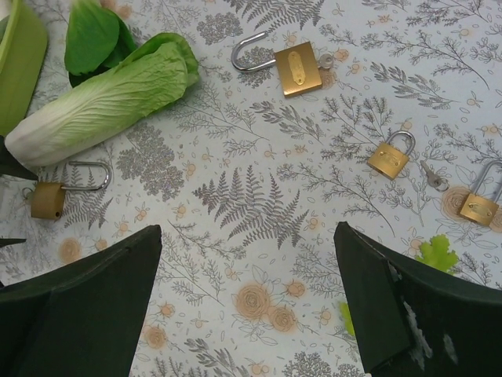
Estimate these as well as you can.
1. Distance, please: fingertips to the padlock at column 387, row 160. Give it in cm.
Roughly 26.7 cm.
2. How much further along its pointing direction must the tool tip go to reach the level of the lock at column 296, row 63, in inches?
12.0 in more.
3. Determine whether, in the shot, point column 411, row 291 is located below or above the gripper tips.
In the shot, point column 411, row 291 is below the gripper tips.
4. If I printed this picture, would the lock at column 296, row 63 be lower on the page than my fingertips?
No.
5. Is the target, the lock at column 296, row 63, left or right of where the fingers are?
Right, as far as I can tell.
